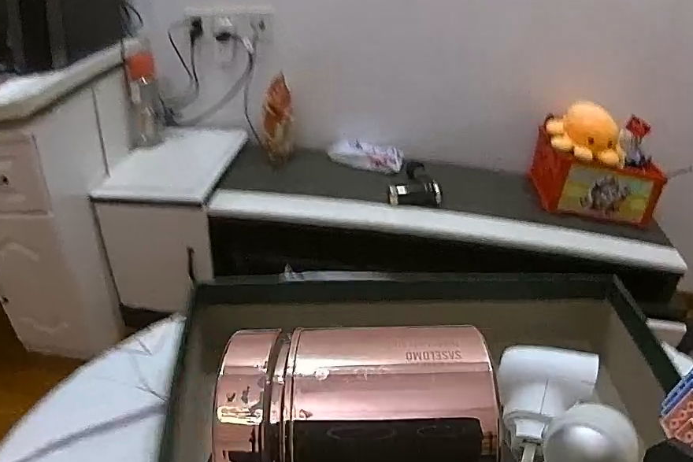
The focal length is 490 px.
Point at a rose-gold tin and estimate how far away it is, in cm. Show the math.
Location: (342, 430)
Opposite edges: (213, 434), (498, 427)
Size in the image = √((498 - 213)² + (434 - 427)²) = 285 px
Real size ≈ 5.3 cm
Depth = focal length · real size / size in the image = 490 · 5.3 / 285 = 9.1 cm
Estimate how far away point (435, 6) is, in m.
1.029
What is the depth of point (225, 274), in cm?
114.1
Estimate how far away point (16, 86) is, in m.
0.767
